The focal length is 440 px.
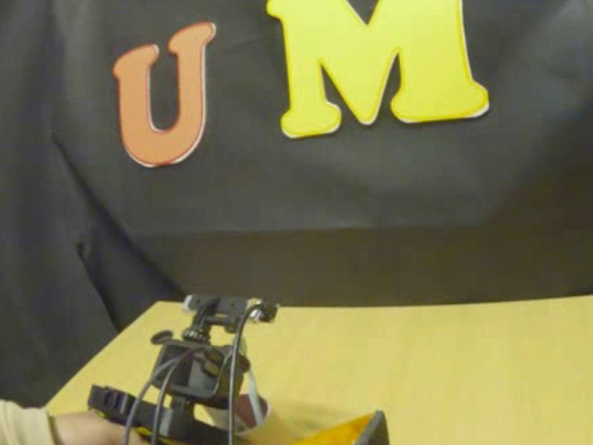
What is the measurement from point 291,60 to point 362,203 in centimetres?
31.6

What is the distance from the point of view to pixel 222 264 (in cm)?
90.4

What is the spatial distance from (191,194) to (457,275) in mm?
568

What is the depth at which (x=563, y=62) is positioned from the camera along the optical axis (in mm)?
477

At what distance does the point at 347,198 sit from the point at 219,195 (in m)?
0.281

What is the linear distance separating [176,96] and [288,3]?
32.3 cm

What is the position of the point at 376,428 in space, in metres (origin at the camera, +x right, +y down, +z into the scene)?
(0.021, 0.080, 0.134)

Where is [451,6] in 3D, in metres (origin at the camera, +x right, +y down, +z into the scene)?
(0.195, -0.372, 0.549)

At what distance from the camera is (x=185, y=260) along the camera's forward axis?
3.149 ft

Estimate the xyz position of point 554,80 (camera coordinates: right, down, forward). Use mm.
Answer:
(338, -235, 493)

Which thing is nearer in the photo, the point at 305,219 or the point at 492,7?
the point at 492,7

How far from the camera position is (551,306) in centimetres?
57.8

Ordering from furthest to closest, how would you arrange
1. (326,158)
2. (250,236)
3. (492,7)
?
1. (250,236)
2. (326,158)
3. (492,7)

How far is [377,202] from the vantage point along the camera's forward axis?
27.55 inches

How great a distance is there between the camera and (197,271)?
3.119ft

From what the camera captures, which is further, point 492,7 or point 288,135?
point 288,135

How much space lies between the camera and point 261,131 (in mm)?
793

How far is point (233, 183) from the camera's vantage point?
0.843 meters

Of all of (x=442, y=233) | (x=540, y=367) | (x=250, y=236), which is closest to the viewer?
(x=540, y=367)

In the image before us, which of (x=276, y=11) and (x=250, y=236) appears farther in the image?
(x=250, y=236)

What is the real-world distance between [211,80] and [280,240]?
15.03 inches

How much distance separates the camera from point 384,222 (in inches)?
27.61

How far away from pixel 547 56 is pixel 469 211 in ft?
0.967
